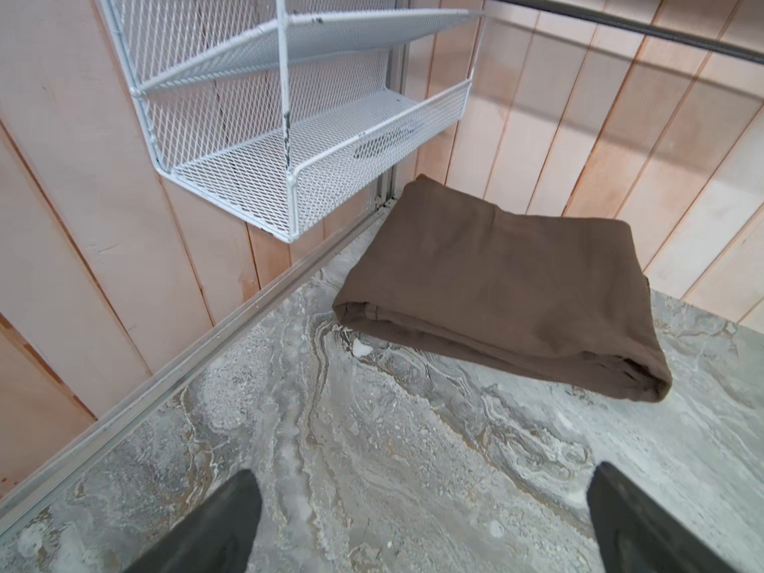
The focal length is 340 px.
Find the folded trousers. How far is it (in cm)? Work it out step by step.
Pixel: (499, 283)
Edges: (365, 250), (652, 318)
Size in pixels = sqrt((652 - 365)^2 + (318 - 250)^2) = 295 px
Actual size: about 33.0 cm
Distance from the camera = focal length * actual size / size in pixels = 340 * 33.0 / 295 = 38.0 cm
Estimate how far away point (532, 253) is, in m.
0.422
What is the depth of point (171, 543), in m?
0.068
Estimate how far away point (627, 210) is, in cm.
46.4
